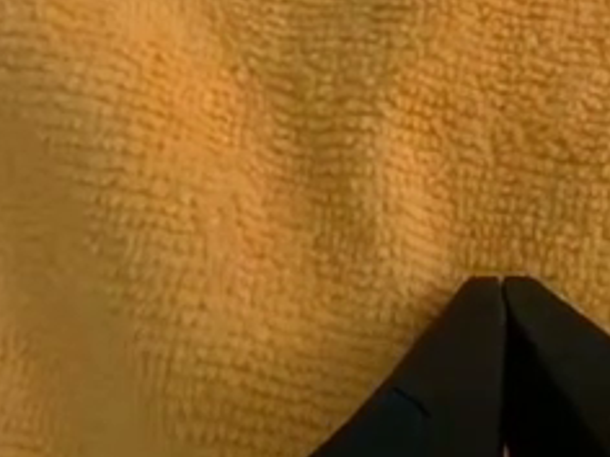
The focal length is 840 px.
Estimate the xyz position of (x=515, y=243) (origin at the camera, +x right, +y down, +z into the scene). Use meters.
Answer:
(0.027, 0.002, 0.105)

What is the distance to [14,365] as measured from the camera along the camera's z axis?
11.2 centimetres

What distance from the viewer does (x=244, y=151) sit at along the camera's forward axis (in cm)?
10.9

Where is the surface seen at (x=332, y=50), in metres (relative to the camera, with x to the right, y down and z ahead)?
(0.004, -0.024, 0.110)

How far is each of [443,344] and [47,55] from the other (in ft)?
0.206

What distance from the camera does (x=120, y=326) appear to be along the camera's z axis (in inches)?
4.21

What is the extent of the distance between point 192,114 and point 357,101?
0.069 feet

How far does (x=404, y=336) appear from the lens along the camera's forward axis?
0.343ft

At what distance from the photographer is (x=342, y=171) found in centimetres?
10.8

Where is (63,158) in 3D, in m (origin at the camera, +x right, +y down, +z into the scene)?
(-0.029, -0.009, 0.109)

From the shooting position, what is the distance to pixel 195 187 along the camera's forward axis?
0.107 metres

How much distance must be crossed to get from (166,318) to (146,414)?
0.012m

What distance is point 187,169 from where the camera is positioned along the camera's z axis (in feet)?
0.353

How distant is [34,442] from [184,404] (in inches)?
0.79

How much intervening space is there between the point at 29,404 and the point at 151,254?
2.4 centimetres

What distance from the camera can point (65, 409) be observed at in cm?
11.0

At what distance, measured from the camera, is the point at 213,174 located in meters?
0.108

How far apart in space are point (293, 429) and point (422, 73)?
4.7 cm
